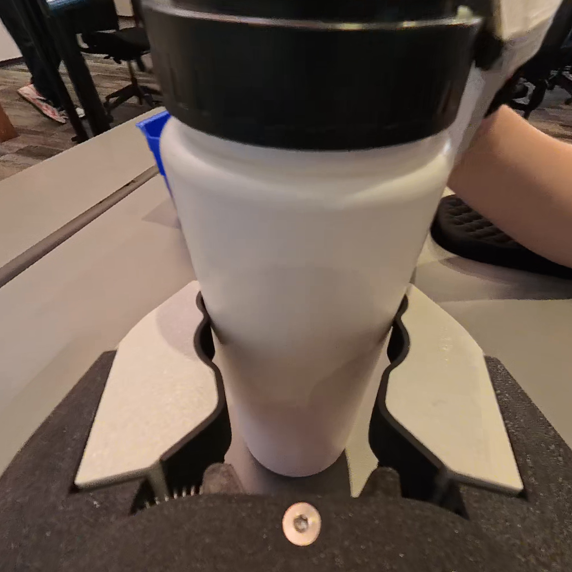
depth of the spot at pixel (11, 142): 246.8cm.
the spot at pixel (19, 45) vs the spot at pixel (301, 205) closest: The spot at pixel (301, 205).
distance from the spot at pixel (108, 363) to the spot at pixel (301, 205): 6.6cm.
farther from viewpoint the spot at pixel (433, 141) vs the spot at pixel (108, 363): The spot at pixel (108, 363).
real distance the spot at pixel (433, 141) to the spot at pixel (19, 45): 325.6cm.
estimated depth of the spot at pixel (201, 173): 6.4cm.
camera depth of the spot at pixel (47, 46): 159.9cm.
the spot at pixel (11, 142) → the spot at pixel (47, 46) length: 122.8cm.
